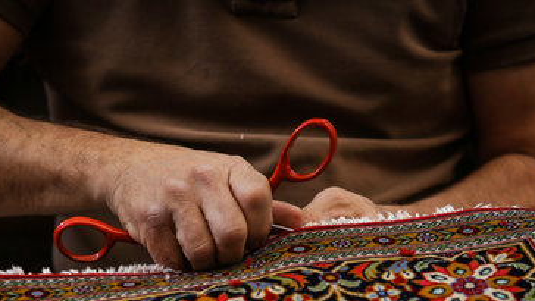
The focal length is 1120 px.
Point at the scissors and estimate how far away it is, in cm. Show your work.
Pixel: (275, 182)
Edge pixels: (60, 250), (337, 144)
Span in pixels = √((337 − 60)² + (250 − 144)²) = 297 px
Physical span ≈ 20.5 cm
Depth = focal length × physical span / span in pixels = 1120 × 20.5 / 297 = 77.3 cm
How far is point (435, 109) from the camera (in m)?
0.978
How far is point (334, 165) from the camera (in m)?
0.922
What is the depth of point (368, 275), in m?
0.713
